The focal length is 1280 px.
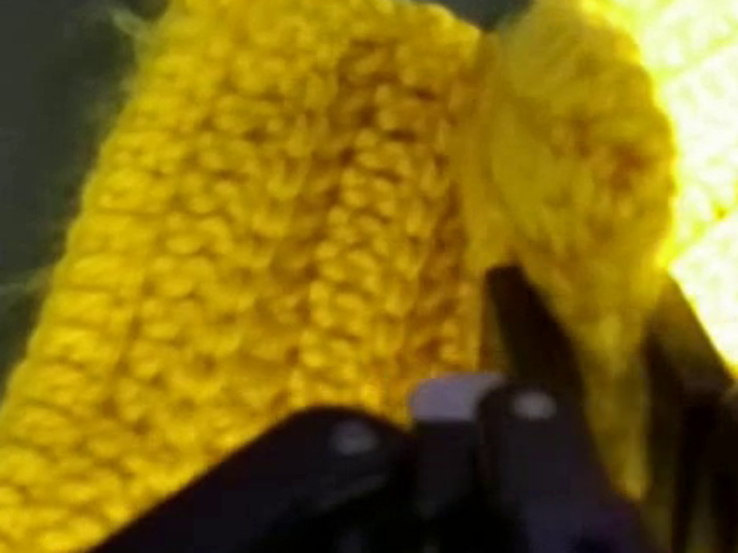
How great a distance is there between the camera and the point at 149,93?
193 millimetres

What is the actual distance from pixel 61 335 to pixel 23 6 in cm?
5.3

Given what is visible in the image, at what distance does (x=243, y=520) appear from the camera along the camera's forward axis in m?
0.108

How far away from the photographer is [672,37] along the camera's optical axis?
193 millimetres

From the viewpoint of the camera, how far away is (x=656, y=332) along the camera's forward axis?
15.2 cm

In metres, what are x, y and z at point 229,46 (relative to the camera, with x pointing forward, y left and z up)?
(0.196, 0.022, 0.036)

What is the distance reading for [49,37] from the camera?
0.200m

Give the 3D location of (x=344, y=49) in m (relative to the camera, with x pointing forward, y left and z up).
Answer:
(0.201, 0.004, 0.036)

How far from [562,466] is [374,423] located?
0.019 meters

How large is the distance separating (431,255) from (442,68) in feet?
0.100

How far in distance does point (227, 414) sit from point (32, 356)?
3.0 cm

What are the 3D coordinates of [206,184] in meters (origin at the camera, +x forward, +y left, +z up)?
(0.193, 0.025, 0.014)

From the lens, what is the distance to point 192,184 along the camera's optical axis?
19.2 centimetres

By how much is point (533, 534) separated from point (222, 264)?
10.1 centimetres

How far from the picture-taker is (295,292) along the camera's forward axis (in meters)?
0.195

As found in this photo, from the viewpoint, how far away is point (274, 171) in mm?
196

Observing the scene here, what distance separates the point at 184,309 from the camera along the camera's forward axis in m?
0.190
